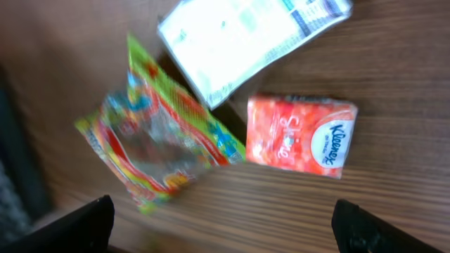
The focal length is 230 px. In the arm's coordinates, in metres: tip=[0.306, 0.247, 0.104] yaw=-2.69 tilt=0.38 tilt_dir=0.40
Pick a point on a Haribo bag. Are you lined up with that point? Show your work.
Haribo bag: at (155, 135)
Spot straight below the gripper: (267, 130)
Gap right in the picture ≈ -0.104 m
Gap up in the picture ≈ -0.025 m
Picture right, in the arm's axes = (cos(yaw), sin(yaw)) = (cos(-2.69), sin(-2.69)) = (-0.900, -0.436)
Picture up, in the arm's axes = (-sin(yaw), cos(yaw)) = (0.436, -0.900)
Move = gap right × picture right + gap up × picture up = -0.104 × (-0.900, -0.436) + (-0.025) × (0.436, -0.900) = (0.083, 0.068) m
Target = tip + move = (0.306, 0.247) + (0.083, 0.068) = (0.389, 0.315) m
Length of the move = √(0.083² + 0.068²) = 0.107 m
Lined up (within 0.02 m)? 0.107 ≥ 0.02, so no
